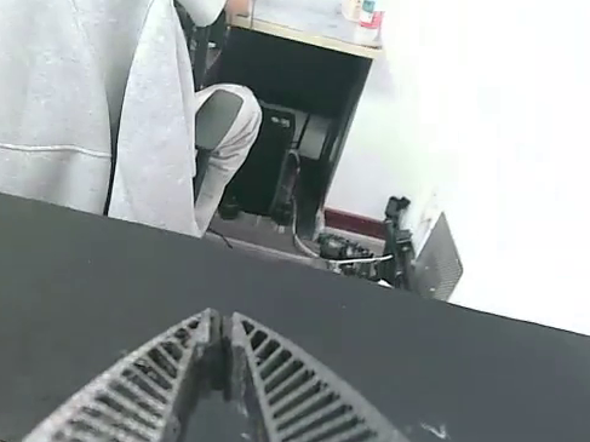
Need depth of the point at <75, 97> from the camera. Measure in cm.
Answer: 71.3 centimetres
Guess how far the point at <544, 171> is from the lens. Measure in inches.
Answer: 41.7 inches
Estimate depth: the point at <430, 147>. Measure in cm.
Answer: 162.7 centimetres
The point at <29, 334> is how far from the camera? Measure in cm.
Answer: 44.0 centimetres
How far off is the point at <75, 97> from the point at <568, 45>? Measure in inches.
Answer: 34.1 inches
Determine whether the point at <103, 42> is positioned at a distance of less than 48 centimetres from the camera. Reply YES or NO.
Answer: NO
